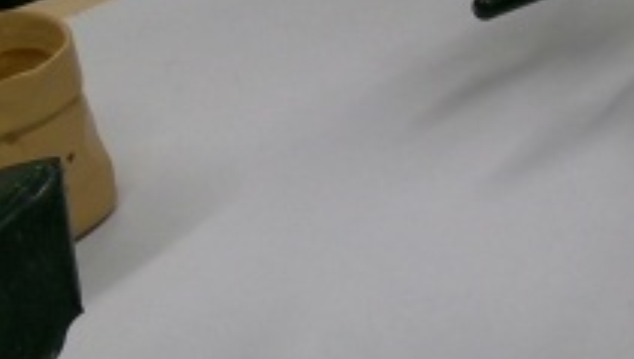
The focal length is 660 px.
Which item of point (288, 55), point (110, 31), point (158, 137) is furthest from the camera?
point (110, 31)

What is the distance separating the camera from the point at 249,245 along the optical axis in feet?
0.861

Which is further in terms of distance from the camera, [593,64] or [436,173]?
[593,64]

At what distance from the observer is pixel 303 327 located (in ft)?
0.748

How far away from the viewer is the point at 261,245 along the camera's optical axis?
10.31 inches

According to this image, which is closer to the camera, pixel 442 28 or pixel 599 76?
pixel 599 76

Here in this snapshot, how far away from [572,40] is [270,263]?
24.7cm

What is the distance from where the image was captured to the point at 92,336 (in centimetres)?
23.1

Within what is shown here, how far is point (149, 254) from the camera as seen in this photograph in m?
0.262

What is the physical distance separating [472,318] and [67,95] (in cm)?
16.6

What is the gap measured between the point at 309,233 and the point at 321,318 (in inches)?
1.77

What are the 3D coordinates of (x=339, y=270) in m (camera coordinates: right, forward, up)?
(0.009, 0.249, -0.034)

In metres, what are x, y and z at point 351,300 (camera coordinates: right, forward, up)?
(0.013, 0.236, -0.044)

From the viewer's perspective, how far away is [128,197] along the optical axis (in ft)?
0.959

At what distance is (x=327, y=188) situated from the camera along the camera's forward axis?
0.288m

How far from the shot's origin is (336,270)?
0.249 m

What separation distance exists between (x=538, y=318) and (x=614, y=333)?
2.5cm

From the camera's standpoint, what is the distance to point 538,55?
1.228 ft

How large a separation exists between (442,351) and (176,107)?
20.4cm

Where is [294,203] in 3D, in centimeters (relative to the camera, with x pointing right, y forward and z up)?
(-0.9, 28.2, -1.0)

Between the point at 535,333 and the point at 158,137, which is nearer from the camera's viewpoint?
the point at 535,333

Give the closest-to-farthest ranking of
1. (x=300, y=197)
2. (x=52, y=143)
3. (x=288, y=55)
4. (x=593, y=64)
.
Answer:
(x=52, y=143) < (x=300, y=197) < (x=593, y=64) < (x=288, y=55)

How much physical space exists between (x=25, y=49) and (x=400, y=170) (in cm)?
16.6
